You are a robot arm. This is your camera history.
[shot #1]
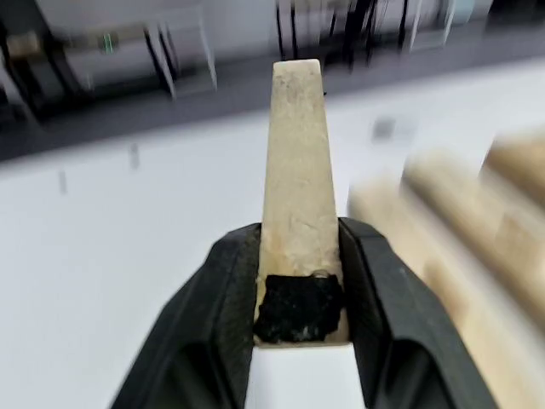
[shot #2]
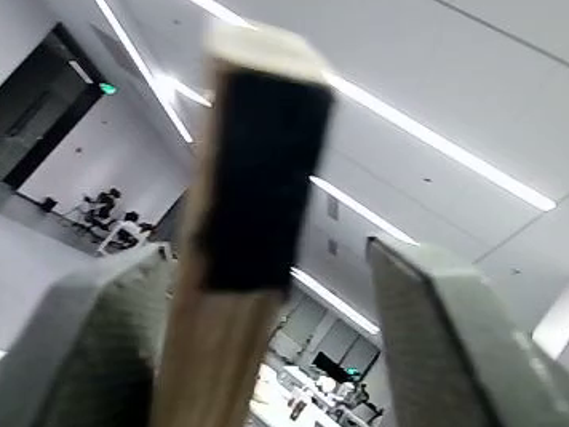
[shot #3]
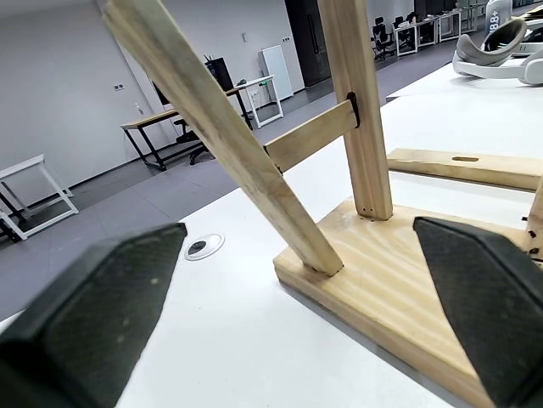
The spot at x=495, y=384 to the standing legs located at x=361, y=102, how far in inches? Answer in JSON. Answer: {"value_in": 8.7}
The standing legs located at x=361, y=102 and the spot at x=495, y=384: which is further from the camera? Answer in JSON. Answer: {"value": "standing legs located at x=361, y=102"}
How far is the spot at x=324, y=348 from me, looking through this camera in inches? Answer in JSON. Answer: {"value_in": 8.3}
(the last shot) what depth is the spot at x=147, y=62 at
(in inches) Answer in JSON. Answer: {"value_in": 5.6}
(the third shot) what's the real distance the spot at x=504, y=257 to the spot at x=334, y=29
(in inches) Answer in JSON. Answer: {"value_in": 8.7}
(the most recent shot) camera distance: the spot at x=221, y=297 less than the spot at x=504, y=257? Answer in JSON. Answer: {"value": false}
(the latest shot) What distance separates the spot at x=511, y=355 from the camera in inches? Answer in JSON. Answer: {"value_in": 2.2}
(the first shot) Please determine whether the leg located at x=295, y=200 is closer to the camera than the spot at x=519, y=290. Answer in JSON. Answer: {"value": true}
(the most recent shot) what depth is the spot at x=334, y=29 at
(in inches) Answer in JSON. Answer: {"value_in": 8.2}
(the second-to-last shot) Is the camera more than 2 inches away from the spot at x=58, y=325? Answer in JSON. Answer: {"value": true}
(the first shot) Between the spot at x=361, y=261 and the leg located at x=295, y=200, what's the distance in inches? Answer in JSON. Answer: {"value_in": 1.5}
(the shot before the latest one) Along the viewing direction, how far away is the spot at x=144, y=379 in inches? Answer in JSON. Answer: {"value_in": 3.1}
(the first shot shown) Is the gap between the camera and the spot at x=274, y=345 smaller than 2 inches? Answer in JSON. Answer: {"value": false}
